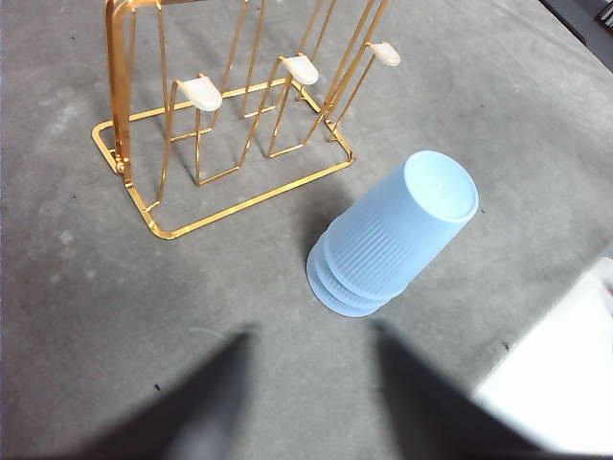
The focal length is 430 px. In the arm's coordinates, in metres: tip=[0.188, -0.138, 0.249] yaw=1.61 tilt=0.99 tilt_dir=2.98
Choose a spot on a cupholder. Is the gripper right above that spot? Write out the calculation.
Cupholder: pixel (120, 96)
Going straight down, the gripper lands at: (223, 455)
Offset right in the picture ≈ -0.107 m
Offset up in the picture ≈ 0.208 m
Picture right, in the arm's axes = (cos(yaw), sin(yaw)) = (cos(1.61), sin(1.61)) = (-0.039, 0.999)
Picture up, in the arm's axes = (-sin(yaw), cos(yaw)) = (-0.999, -0.039)
Move = offset right × picture right + offset up × picture up = -0.107 × (-0.039, 0.999) + 0.208 × (-0.999, -0.039) = (-0.204, -0.115) m
New position = tip + move = (0.188, -0.138) + (-0.204, -0.115) = (-0.016, -0.253) m
Distance to move = √((-0.204)² + (-0.115)²) = 0.234 m
Lined up (within 0.02 m)? 0.234 ≥ 0.02, so no
